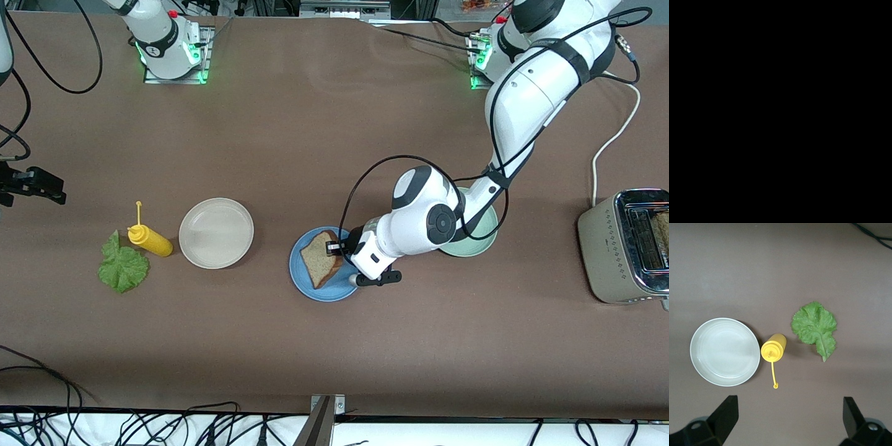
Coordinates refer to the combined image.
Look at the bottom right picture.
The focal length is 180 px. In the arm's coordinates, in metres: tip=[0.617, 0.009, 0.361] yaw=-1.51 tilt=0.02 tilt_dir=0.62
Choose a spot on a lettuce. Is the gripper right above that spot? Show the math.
Lettuce: at (814, 328)
Going straight down, the gripper lands at: (800, 343)
Offset right in the picture ≈ 0.042 m
Offset up in the picture ≈ 0.045 m
Picture right, in the arm's axes = (cos(yaw), sin(yaw)) = (cos(-1.51), sin(-1.51)) = (0.061, -0.998)
Picture up, in the arm's axes = (-sin(yaw), cos(yaw)) = (0.998, 0.061)
Move = offset right * picture right + offset up * picture up = 0.042 * (0.061, -0.998) + 0.045 * (0.998, 0.061) = (0.047, -0.039) m
New position = tip + move = (0.617, 0.009) + (0.047, -0.039) = (0.664, -0.030) m
Length of the move = sqrt(0.047^2 + (-0.039)^2) = 0.061 m
Lined up (within 0.02 m)? 0.061 >= 0.02, so no
